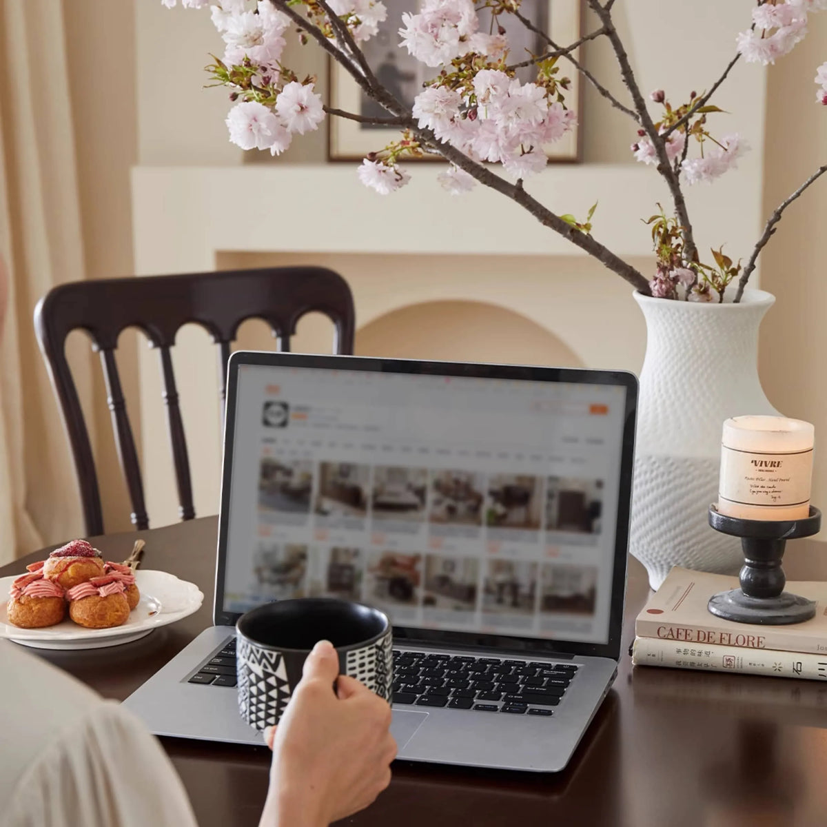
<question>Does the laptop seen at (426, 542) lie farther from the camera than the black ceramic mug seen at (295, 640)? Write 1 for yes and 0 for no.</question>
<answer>1</answer>
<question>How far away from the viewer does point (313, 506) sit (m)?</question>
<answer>Depth: 1.423m.</answer>
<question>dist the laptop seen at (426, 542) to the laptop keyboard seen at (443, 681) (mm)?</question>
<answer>Looks like 126mm.</answer>
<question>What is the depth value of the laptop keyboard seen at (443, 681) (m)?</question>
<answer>I'd say 1.321m.</answer>
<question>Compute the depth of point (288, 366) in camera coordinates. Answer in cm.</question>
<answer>Close to 144.6cm.</answer>
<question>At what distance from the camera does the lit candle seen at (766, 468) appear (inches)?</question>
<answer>Looks like 54.9in.</answer>
